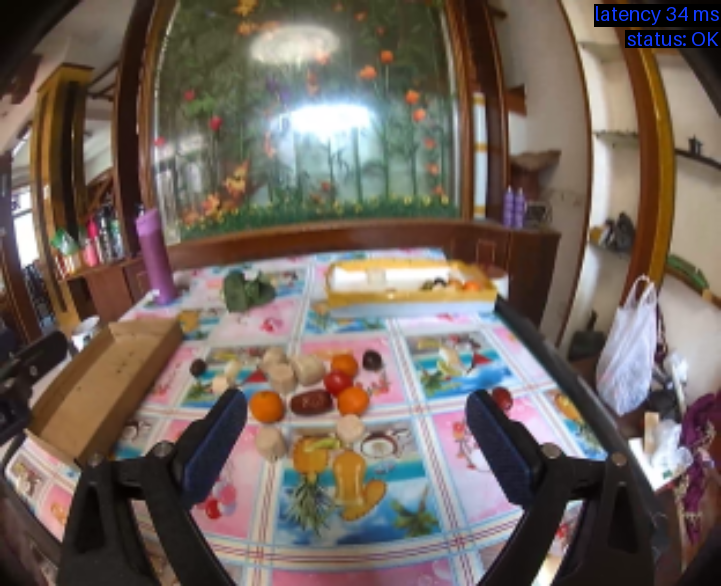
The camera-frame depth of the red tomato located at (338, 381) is 287 millimeters.
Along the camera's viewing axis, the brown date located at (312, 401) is 266 millimeters out.
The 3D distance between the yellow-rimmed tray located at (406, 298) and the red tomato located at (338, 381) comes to 194 millimeters.
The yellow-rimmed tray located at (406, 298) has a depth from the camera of 426 millimeters.
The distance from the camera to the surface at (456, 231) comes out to 1413 millimeters.
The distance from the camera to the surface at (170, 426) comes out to 244 millimeters.
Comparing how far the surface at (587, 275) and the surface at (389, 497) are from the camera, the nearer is the surface at (389, 497).
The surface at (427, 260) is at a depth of 600 millimeters.
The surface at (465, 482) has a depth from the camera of 190 millimeters.
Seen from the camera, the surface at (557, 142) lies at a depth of 1107 millimeters.
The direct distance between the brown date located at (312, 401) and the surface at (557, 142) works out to 1888 millimeters.
